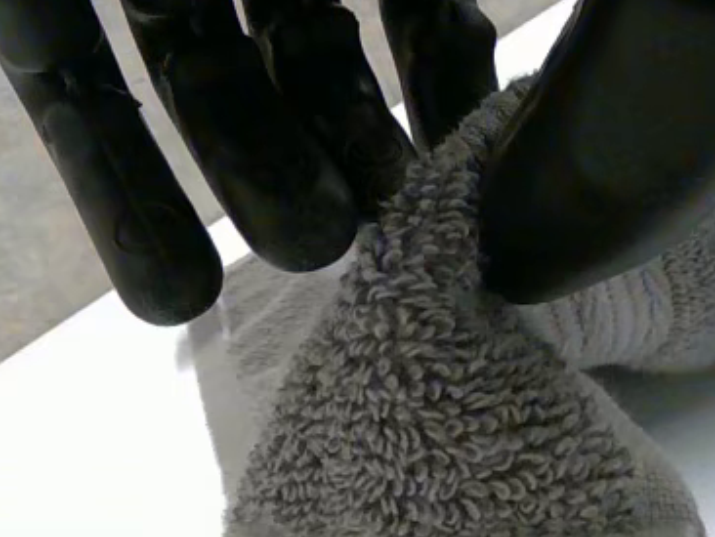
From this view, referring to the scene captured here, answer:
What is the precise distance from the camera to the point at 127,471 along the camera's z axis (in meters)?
0.335

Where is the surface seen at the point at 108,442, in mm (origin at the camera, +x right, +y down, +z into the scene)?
(-119, 84, 370)

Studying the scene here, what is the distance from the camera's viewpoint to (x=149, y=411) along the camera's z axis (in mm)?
377

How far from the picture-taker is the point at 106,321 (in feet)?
1.778

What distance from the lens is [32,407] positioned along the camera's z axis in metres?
0.465

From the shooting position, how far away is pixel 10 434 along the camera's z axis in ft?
1.458

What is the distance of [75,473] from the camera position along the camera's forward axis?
0.358 m

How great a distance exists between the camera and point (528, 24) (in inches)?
28.03

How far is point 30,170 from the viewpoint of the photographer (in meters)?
0.581

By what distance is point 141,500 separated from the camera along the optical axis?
1.016 ft
